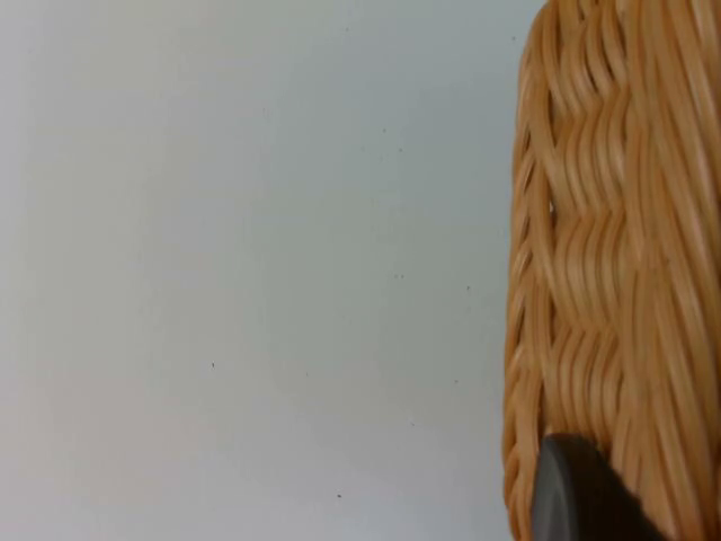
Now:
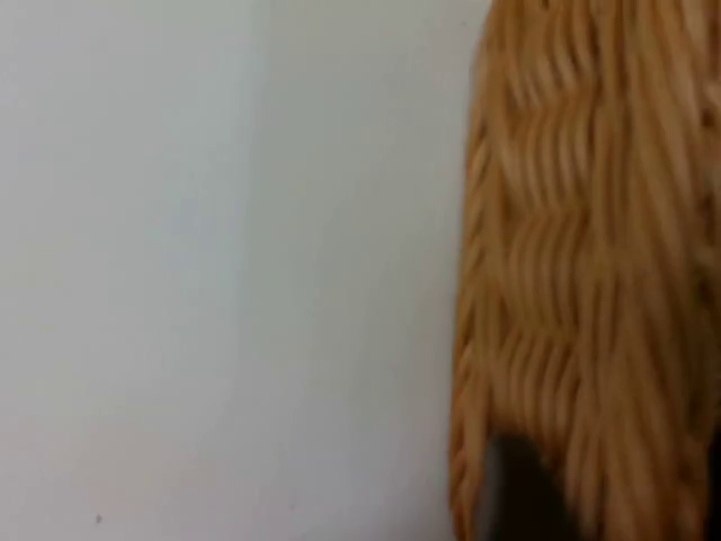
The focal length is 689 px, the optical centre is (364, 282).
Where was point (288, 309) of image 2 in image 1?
[296, 280]
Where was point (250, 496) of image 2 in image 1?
[279, 370]
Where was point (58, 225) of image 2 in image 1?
[187, 243]
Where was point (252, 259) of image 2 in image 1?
[276, 256]
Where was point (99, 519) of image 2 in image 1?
[208, 372]
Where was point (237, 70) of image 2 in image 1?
[266, 167]
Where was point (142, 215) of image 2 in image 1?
[223, 237]
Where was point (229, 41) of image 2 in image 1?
[261, 153]
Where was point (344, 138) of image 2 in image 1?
[323, 193]
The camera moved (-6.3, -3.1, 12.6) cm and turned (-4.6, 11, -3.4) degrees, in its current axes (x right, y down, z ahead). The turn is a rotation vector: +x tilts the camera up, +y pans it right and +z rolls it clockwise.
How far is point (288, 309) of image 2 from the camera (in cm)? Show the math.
Same point in image 1: (296, 280)
Lens distortion: small
Corrected for the turn = (296, 280) rotated by (4.6, -11, 3.4) degrees = (160, 215)
Shift in x = 160 − 288 = -128 px
Pixels from centre = 160 − 364 = -204 px
Depth = (focal length × move right − pixels from centre × move ahead) ÷ shift = (689 × (-6.3) − (-204) × 12.6) ÷ (-128) = (-4340.7 − (-2570.4)) ÷ (-128) = -1770.3 ÷ (-128) = 13.8 cm
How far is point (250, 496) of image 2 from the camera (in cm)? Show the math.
Same point in image 1: (279, 370)
Lens distortion: small
Corrected for the turn = (279, 370) rotated by (4.6, -11, 3.4) degrees = (137, 307)
Shift in y = 307 − 496 = -189 px
Pixels from centre = 307 − 282 = 25 px
Depth = (focal length × move down − pixels from centre × move ahead) ÷ shift = (689 × (-3.1) − 25 × 12.6) ÷ (-189) = (-2135.9 − 315) ÷ (-189) = -2450.9 ÷ (-189) = 13.0 cm
